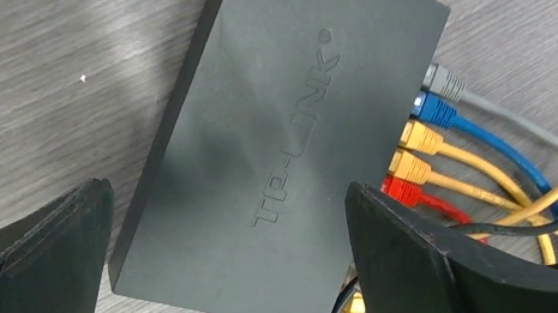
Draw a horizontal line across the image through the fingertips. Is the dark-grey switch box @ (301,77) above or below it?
above
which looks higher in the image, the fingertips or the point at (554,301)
the fingertips
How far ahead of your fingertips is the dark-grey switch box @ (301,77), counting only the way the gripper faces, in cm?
6cm
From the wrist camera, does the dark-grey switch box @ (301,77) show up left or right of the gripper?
right
